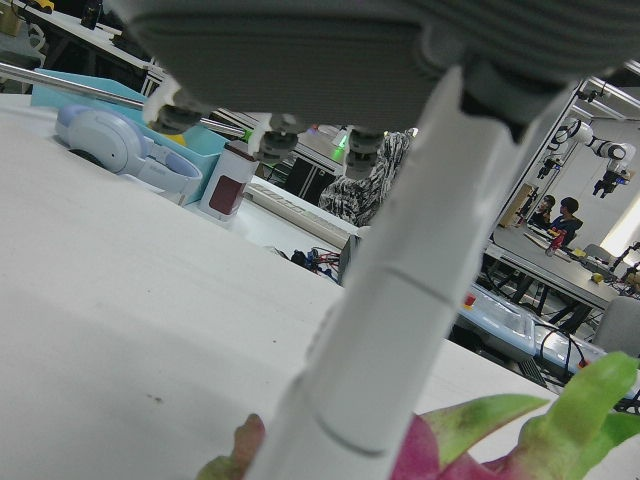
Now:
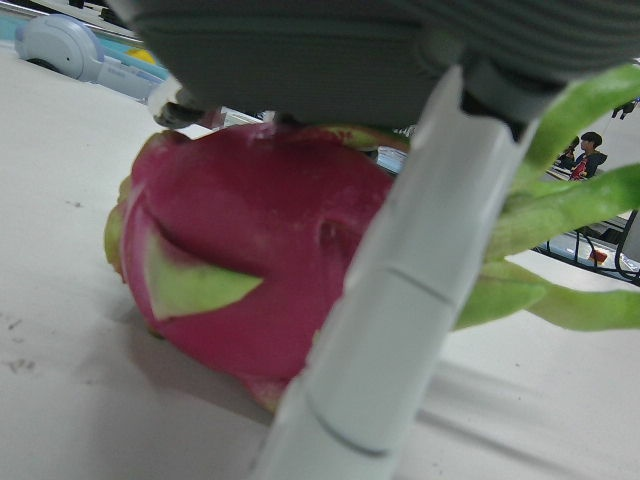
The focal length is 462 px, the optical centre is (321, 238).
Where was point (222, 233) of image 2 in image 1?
out of view
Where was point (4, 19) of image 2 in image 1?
[43, 89]
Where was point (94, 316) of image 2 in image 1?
out of view
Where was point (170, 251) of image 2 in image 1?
out of view
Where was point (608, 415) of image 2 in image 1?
out of view
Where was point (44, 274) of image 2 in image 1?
out of view
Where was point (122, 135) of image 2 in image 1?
[173, 265]
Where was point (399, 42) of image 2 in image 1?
on the gripper
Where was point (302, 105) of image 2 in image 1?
on the gripper
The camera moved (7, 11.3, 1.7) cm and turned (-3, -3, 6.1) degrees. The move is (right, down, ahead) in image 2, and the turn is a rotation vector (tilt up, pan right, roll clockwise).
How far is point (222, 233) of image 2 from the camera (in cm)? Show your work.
Match in image 1: out of view, so can't triangulate
Estimated depth ~ 13.1 cm
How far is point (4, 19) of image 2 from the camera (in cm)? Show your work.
Match in image 1: (43, 89)
Lens distortion: small
Without the rotation = (43, 89) rotated by (3, 3, -6.1) degrees = (56, 96)
Disparity in y = 96 - 19 = 77 px
Pixels from centre = 96 - 238 = -142 px
Depth = (focal length * move down - pixels from centre * move ahead) / disparity = (462 * 11.3 - (-142) * 1.7) / 77 = (5220.6 - (-241.4)) / 77 = 5462 / 77 = 70.9 cm
